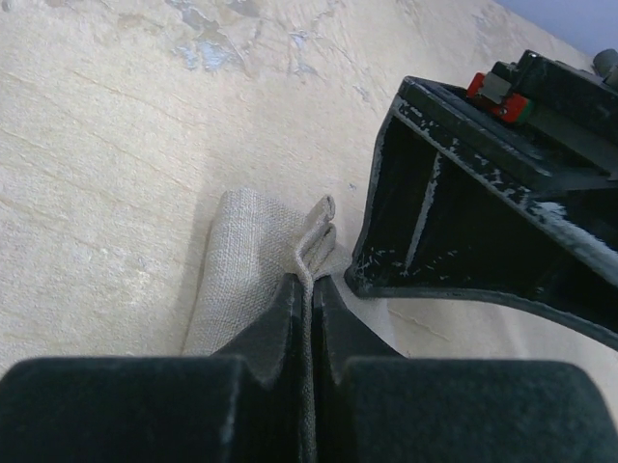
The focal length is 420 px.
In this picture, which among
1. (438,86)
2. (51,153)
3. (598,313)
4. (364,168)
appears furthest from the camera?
(364,168)

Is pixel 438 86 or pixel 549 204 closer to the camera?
pixel 549 204

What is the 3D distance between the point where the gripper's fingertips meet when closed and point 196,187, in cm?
6.1

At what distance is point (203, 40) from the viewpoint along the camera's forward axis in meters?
0.212

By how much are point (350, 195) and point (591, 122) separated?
113 millimetres

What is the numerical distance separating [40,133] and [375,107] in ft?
0.568

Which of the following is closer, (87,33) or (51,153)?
(51,153)

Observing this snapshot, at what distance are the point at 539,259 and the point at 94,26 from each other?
7.82 inches

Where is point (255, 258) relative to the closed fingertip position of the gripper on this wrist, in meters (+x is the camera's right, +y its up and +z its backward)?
(-0.019, 0.008, -0.005)

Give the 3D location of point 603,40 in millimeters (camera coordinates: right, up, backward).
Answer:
(370, 239, -521)

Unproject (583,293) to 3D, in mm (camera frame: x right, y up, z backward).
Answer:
(61, -14, -91)

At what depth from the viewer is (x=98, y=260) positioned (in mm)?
141

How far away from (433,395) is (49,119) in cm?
17.2

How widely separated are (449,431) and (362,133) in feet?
0.708

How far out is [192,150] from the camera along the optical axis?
0.178 meters

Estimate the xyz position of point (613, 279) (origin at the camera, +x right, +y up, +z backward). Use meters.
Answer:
(0.059, -0.009, -0.080)

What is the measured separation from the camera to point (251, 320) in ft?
0.469

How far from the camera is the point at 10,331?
0.396ft

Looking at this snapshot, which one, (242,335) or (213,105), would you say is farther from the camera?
(213,105)

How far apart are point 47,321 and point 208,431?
120 mm

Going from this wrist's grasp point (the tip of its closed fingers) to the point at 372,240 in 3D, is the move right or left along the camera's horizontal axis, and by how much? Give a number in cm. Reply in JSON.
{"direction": "right", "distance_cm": 2.4}

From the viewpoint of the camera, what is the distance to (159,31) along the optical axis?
20.1 cm

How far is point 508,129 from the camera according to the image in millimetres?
111

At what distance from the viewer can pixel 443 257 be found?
0.129 m

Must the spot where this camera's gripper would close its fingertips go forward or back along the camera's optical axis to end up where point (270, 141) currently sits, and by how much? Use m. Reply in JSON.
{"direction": "forward", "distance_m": 0.051}

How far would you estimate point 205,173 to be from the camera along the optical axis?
17.6cm

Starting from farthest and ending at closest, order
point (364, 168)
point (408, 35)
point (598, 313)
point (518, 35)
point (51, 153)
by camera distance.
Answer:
point (518, 35), point (408, 35), point (364, 168), point (51, 153), point (598, 313)
